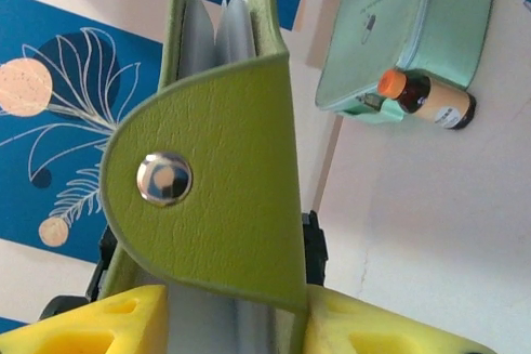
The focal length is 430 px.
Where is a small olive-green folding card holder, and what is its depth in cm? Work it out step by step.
Location: (228, 240)
Opposite edges: (101, 191), (297, 189)
Size in the image = √((297 - 101)² + (191 - 189)²) = 196 px
Actual size ≈ 3.5 cm
Distance = focal length × actual size / size in the image = 430 × 3.5 / 196 = 7.7 cm
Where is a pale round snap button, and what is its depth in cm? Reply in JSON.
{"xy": [163, 178], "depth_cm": 7.5}
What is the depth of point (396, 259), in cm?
50.5
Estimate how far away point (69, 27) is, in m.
0.76
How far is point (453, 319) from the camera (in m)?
0.40
